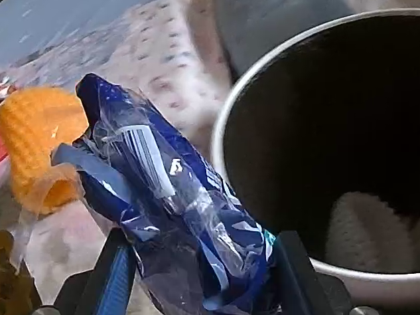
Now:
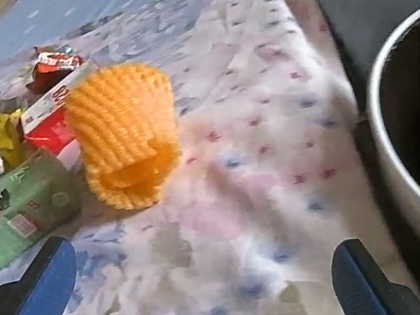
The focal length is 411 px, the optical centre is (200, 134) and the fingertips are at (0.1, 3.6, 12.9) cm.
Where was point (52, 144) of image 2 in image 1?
out of view
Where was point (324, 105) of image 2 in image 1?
[190, 131]
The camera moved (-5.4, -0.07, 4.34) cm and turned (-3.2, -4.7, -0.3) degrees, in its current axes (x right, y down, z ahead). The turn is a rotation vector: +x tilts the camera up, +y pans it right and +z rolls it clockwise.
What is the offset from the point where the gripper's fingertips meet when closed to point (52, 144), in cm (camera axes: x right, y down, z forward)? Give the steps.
Match in image 1: out of view, so can't triangulate
Estimated depth ≈ 32.0 cm
Right of the camera ≈ -12.1 cm
Down from the camera ≈ 0.8 cm
From the fingertips = (right, down, depth) - fingertips = (-12.1, 0.8, 32.0) - (0.1, 3.6, 12.9) = (-12.2, -2.8, 19.1) cm
Between the fingers? no
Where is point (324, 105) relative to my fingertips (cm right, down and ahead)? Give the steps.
Match in image 1: (190, 131)
Lens distortion: small
With the camera's turn undone = (190, 131) rotated by (3.2, 4.7, 0.3) degrees = (224, 108)
Shift in x = 224 - 324 = -100 px
Pixels from centre = 224 - 200 = 24 px
Depth = (focal length · move right - pixels from centre · move ahead) / shift = (411 · (-5.4) - 24 · 4.34) / (-100) = (-2219.4 - 104.16) / (-100) = -2323.56 / (-100) = 23.2 cm
Right of the camera ≈ 7.3 cm
Down from the camera ≈ -1.7 cm
From the fingertips = (right, down, depth) - fingertips = (7.3, -1.7, 23.2) - (0.1, 3.6, 12.9) = (7.2, -5.3, 10.3) cm
Between the fingers? no
